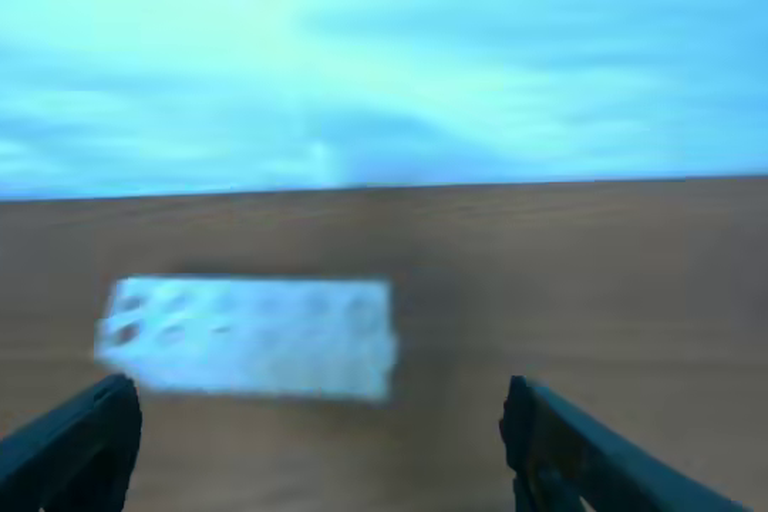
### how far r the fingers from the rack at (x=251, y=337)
It measures 19.4 centimetres.

